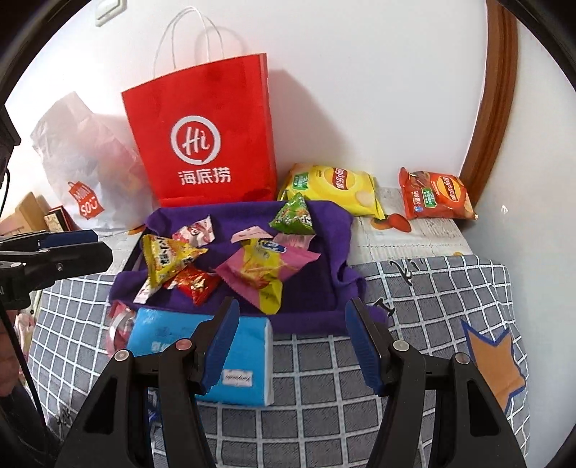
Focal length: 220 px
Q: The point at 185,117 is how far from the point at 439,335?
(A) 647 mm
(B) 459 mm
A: B
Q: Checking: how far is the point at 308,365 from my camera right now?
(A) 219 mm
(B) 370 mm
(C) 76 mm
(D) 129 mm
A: A
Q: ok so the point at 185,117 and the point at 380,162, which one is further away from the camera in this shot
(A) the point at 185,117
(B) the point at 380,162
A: B
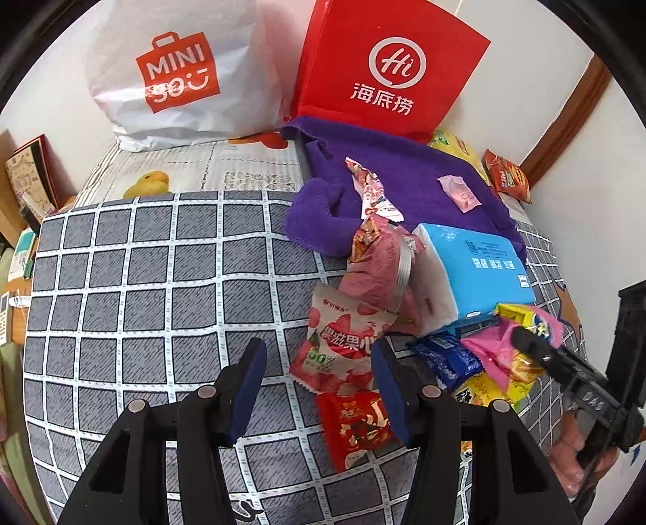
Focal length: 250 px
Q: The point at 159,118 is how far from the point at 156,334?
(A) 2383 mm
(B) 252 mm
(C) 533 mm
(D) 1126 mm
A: B
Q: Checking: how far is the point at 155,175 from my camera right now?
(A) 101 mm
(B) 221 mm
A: B
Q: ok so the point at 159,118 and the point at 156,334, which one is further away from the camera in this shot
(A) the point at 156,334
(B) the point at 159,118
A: B
